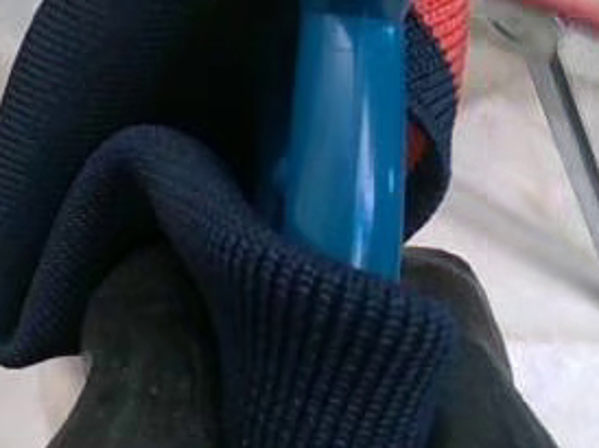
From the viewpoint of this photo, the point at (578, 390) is 870 mm away.
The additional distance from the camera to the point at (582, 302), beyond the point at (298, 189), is 858 mm.
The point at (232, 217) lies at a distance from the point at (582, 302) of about 914 mm.
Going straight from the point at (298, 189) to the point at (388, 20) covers 15 mm.
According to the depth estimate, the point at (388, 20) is 69 mm from the camera.
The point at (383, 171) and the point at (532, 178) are 982 mm apart.
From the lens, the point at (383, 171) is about 68 mm away.
